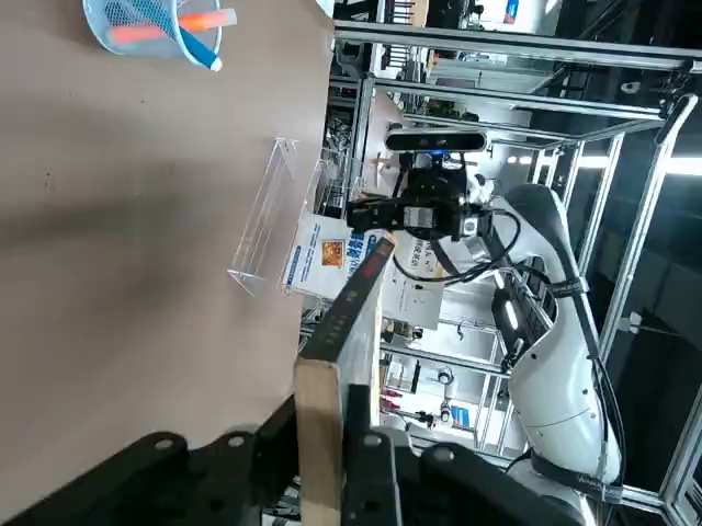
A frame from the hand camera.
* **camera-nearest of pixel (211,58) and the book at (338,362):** The book at (338,362).
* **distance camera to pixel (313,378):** 4.4 inches.
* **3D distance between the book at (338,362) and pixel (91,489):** 2.4 inches.
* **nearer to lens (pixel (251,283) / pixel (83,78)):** Pixel (83,78).
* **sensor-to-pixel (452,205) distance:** 19.4 inches.
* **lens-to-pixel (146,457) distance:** 3.9 inches.
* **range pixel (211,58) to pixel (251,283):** 21.8 inches.
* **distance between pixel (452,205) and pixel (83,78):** 16.0 inches.
